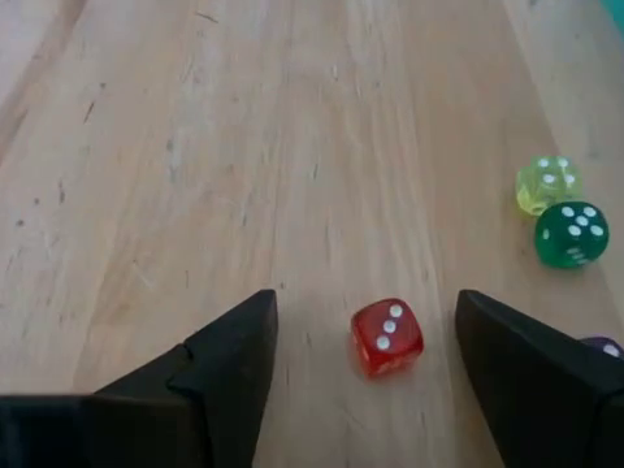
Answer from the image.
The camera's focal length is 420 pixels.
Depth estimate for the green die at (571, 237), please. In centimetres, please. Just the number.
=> 11.2
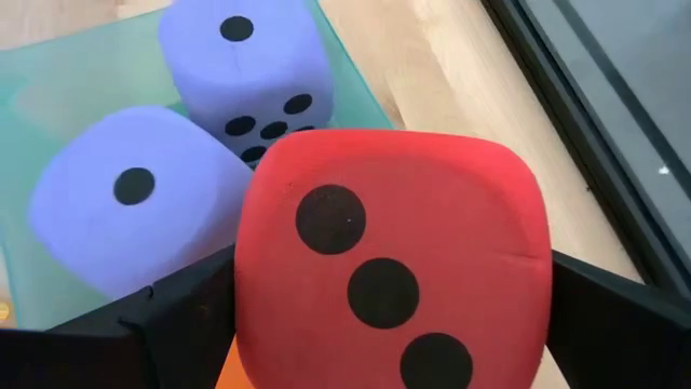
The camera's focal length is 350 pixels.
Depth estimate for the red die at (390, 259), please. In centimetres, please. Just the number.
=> 8.2
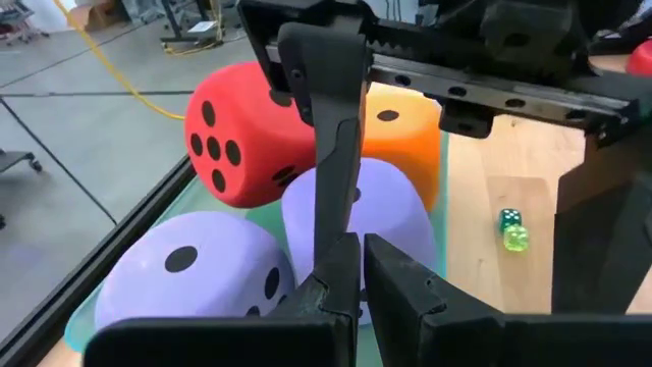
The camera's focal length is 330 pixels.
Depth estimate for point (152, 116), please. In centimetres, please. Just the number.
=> 252.3
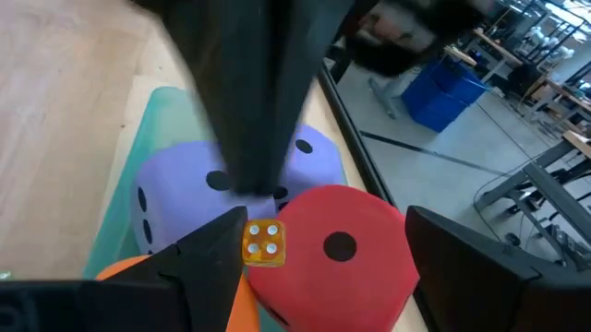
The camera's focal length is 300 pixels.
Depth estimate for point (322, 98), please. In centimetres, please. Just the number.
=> 54.2
